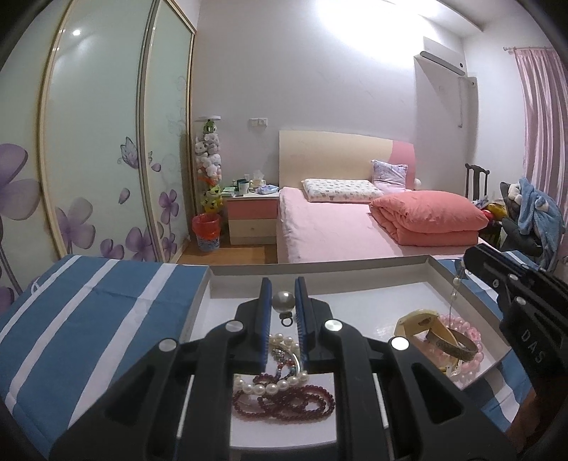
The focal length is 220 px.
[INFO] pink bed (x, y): x=337, y=227
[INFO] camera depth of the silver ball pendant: 11 centimetres
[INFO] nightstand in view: yes
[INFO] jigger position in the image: can't see any jigger
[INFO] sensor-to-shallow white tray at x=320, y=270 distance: 27 centimetres
